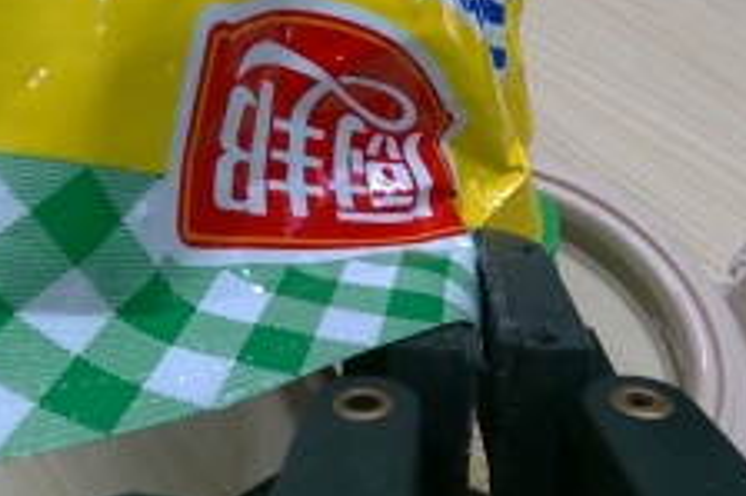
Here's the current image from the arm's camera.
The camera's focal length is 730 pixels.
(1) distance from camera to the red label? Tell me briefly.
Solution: I'd say 8.3 cm.
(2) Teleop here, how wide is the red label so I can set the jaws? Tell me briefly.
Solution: Something like 3.2 cm.
